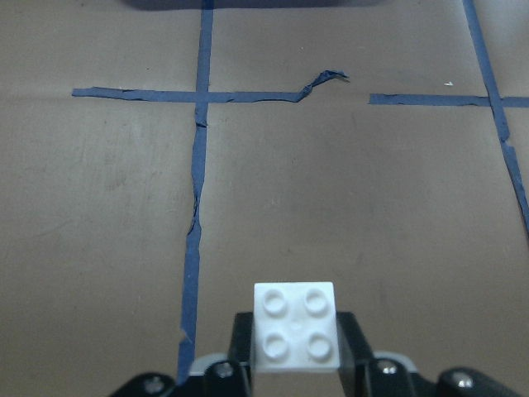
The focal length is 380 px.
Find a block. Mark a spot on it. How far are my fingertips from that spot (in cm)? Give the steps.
Where the fingertips would meet: pixel (294, 337), depth ≈ 16.0 cm
Block: pixel (294, 313), depth ≈ 15.0 cm
Forward = object depth − fingertip depth = 15.0 − 16.0 = -1.0 cm
Right of the fingertips ≈ -0.1 cm
Down from the fingertips ≈ -1.3 cm
Distance = √(forward² + right² + down²) = √((-1.0)² + (-0.1)² + (-1.3)²) = 1.6 cm
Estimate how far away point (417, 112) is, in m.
0.309
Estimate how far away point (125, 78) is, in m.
0.310
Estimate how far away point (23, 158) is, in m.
0.283
